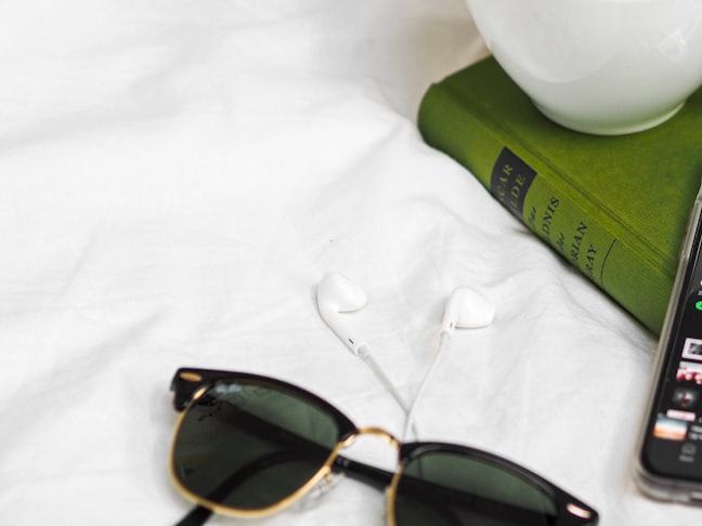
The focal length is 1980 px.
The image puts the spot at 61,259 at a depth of 65.1 cm.
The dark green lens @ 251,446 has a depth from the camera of 57.9 cm.
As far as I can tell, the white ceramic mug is 62.2 cm from the camera.
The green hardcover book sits 66.5 cm from the camera.
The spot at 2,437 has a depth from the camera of 59.3 cm.
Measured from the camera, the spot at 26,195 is 66.5 cm away.
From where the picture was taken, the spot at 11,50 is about 71.3 cm away.
